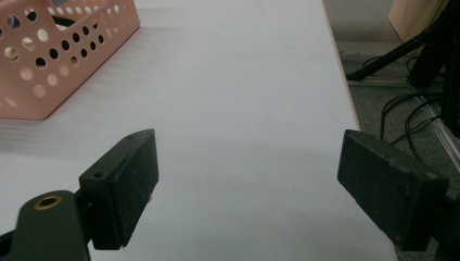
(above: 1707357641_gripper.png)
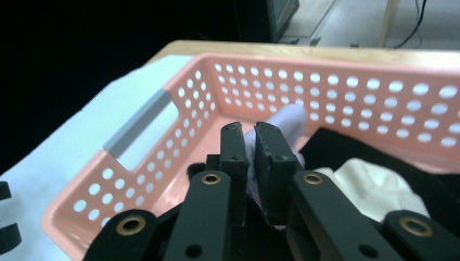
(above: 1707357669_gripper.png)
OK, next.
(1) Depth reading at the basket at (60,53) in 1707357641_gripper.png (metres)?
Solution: approx. 0.20 metres
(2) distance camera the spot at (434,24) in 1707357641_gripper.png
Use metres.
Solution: approx. 1.02 metres
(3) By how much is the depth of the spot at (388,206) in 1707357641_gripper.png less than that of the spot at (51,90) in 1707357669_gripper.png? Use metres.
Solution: 0.92 metres
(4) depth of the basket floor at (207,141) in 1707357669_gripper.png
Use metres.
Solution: approx. 0.28 metres
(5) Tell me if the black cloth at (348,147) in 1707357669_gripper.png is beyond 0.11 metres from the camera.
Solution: yep
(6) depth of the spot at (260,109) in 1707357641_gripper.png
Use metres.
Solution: approx. 0.18 metres
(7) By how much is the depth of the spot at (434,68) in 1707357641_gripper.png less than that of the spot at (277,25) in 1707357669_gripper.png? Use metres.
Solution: 0.40 metres
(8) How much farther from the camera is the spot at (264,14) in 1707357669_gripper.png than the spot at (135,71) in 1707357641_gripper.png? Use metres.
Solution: 1.12 metres
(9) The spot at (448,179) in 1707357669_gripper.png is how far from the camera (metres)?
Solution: approx. 0.18 metres
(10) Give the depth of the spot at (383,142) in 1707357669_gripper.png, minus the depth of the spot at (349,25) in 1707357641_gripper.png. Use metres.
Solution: -1.61 metres
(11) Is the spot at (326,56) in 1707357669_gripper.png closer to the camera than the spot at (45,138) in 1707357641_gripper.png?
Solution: nope
